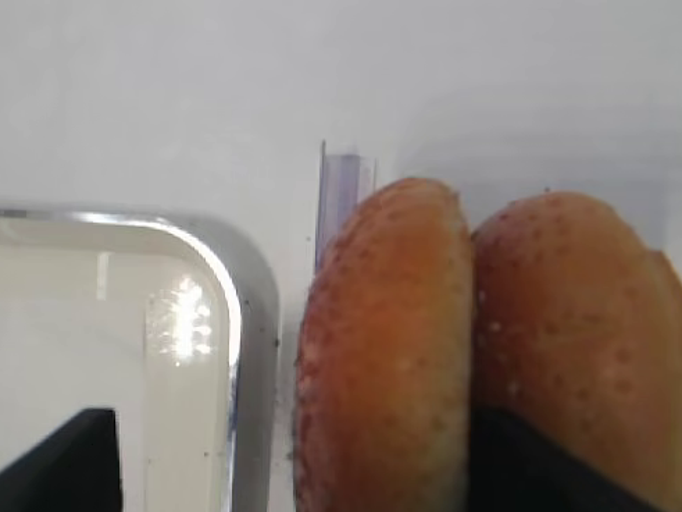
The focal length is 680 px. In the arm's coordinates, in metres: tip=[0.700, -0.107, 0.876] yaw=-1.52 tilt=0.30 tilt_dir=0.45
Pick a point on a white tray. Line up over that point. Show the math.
White tray: pixel (218, 277)
Going straight down, the gripper lands at: (294, 452)
Error right in the image ≈ -0.029 m
Error up in the image ≈ 0.027 m
Image right, in the arm's axes = (cos(yaw), sin(yaw)) = (cos(-1.52), sin(-1.52)) = (0.051, -0.999)
Image up, in the arm's axes = (-sin(yaw), cos(yaw)) = (0.999, 0.051)
Move = error right × image right + error up × image up = -0.029 × (0.051, -0.999) + 0.027 × (0.999, 0.051) = (0.025, 0.030) m
Goal = tip + move = (0.700, -0.107) + (0.025, 0.030) = (0.725, -0.077) m
Distance to move = √(0.025² + 0.030²) = 0.039 m
Lined up before moving (within 0.02 m)? 0.039 ≥ 0.02, so no
